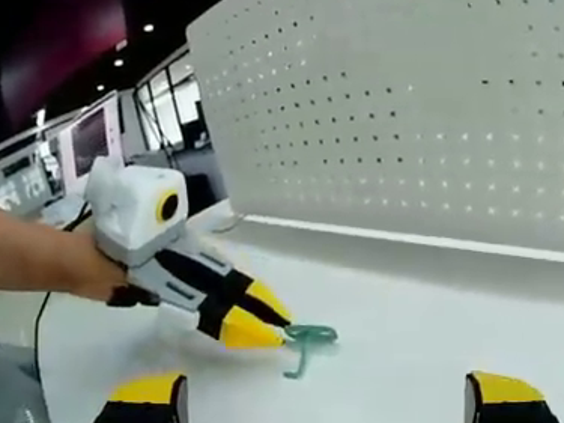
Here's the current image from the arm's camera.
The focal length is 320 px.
So how far away from us is pixel (256, 237) in this picture? Tell me briefly.
Answer: Relative to the camera, pixel (256, 237) sits at a depth of 49.4 centimetres.
Pixel (417, 291) and pixel (83, 140): which is further from the camera? Tell me briefly.
Answer: Between pixel (417, 291) and pixel (83, 140), the greater distance from the camera belongs to pixel (83, 140).
So how far away from us is pixel (462, 265) in this picture? Tell me briefly.
Answer: The distance between the lens and pixel (462, 265) is 28.2 centimetres.
Pixel (178, 65) is less than 1000 centimetres from camera, true? (yes/no)
Answer: yes
Which of these two is further from the camera: pixel (448, 252), pixel (534, 2)? Tell me briefly.
Answer: Between pixel (448, 252) and pixel (534, 2), the more distant from the lens is pixel (448, 252).
